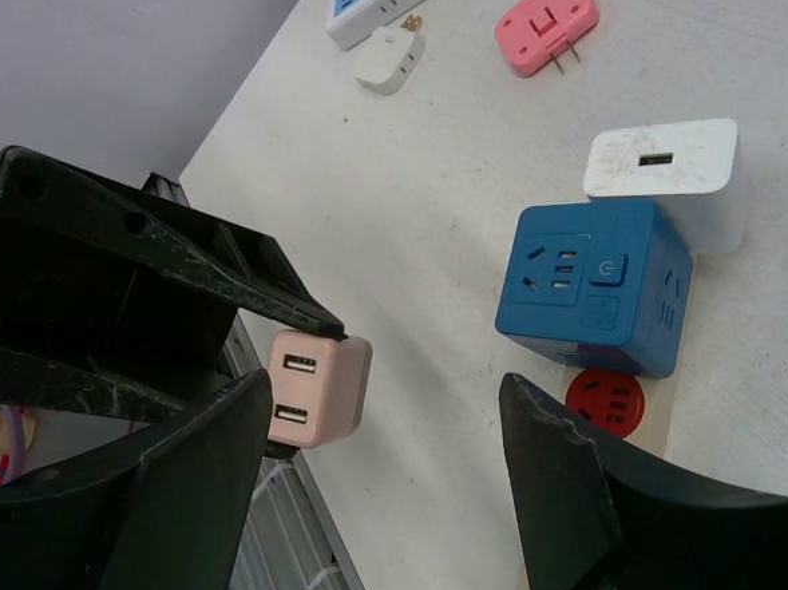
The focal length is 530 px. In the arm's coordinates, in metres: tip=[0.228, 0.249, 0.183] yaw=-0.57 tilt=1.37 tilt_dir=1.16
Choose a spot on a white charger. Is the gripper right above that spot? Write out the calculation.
White charger: pixel (389, 55)
Going straight down, the gripper lands at: (588, 465)
Error right in the image: about -0.117 m
Error up in the image: about 0.364 m
Image right, in the arm's axes = (cos(yaw), sin(yaw)) = (cos(-0.57), sin(-0.57)) = (0.842, -0.540)
Image up, in the arm's axes = (-sin(yaw), cos(yaw)) = (0.540, 0.842)
Move = error right * image right + error up * image up = -0.117 * (0.842, -0.540) + 0.364 * (0.540, 0.842) = (0.098, 0.370) m
Goal = tip + move = (0.228, 0.249) + (0.098, 0.370) = (0.326, 0.619) m
Length of the move = sqrt(0.098^2 + 0.370^2) = 0.383 m
Lined up (within 0.02 m)? 0.383 >= 0.02, so no
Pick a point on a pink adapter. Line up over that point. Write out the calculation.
Pink adapter: pixel (542, 28)
Going straight down, the gripper lands at: (588, 465)
Error right in the image: about 0.019 m, ignoring height (the point only appears left of the landing spot because of the viewpoint)
Error up in the image: about 0.290 m
Image right, in the arm's axes = (cos(yaw), sin(yaw)) = (cos(-0.57), sin(-0.57)) = (0.842, -0.540)
Image up, in the arm's axes = (-sin(yaw), cos(yaw)) = (0.540, 0.842)
Move = error right * image right + error up * image up = 0.019 * (0.842, -0.540) + 0.290 * (0.540, 0.842) = (0.173, 0.234) m
Goal = tip + move = (0.228, 0.249) + (0.173, 0.234) = (0.401, 0.483) m
Length of the move = sqrt(0.173^2 + 0.234^2) = 0.291 m
Already lined up (within 0.02 m)? 0.291 >= 0.02, so no
